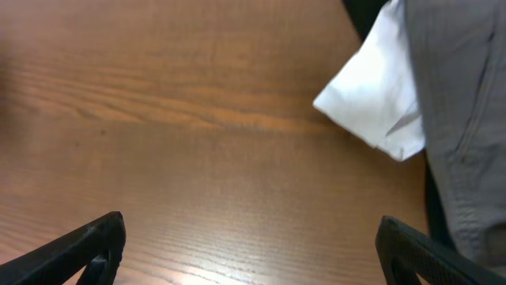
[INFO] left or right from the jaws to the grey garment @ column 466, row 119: right
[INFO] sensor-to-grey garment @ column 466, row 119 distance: 21.3 cm
